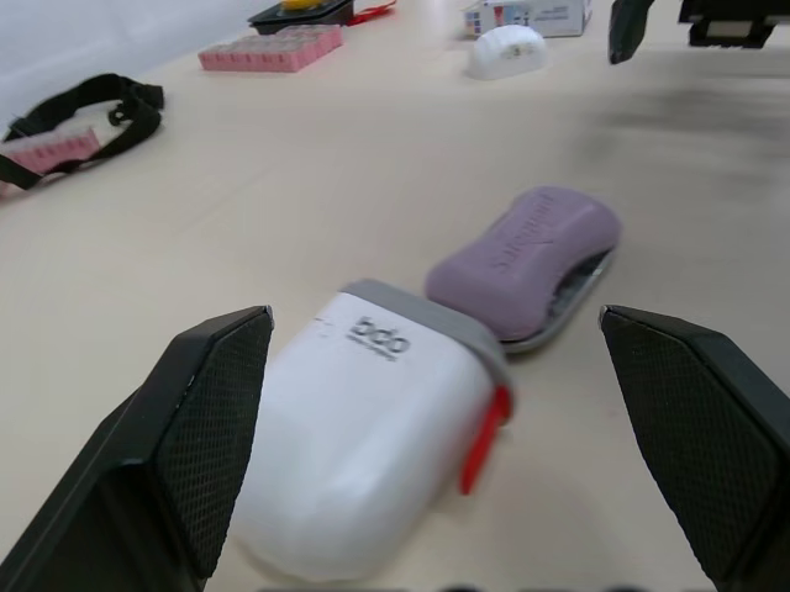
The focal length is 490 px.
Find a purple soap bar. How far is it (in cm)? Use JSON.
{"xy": [503, 280], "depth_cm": 16.3}
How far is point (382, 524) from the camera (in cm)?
11.0
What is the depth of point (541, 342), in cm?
16.7
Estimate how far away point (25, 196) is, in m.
0.37
